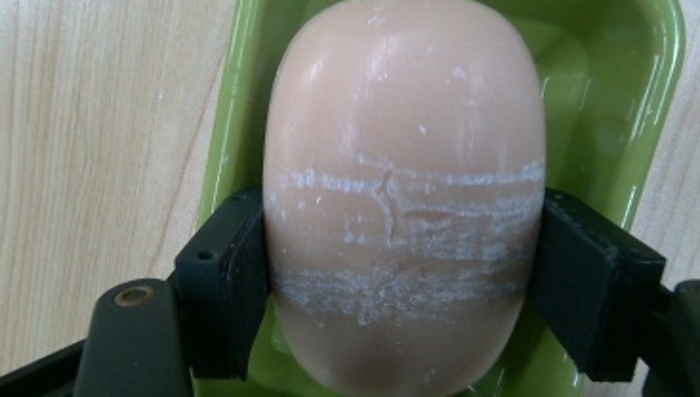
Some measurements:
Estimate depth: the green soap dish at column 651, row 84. approximately 3.2 inches
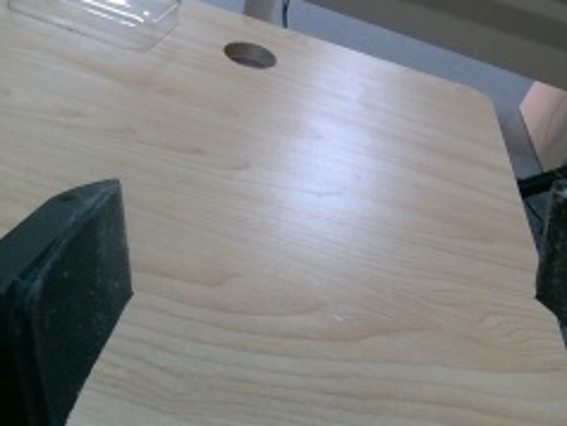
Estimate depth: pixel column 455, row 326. approximately 11.4 inches
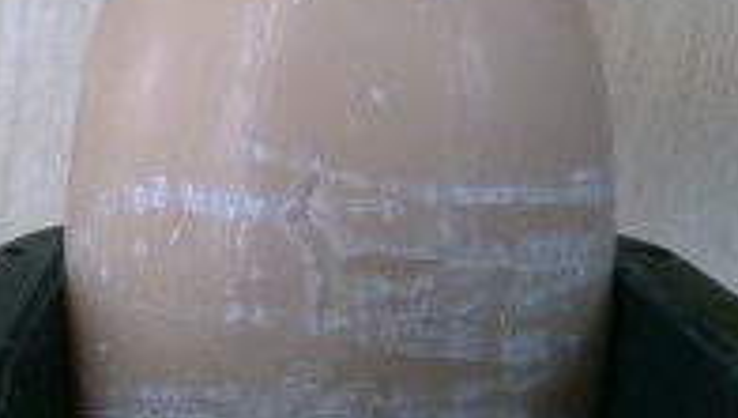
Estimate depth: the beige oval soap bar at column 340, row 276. approximately 2.7 inches
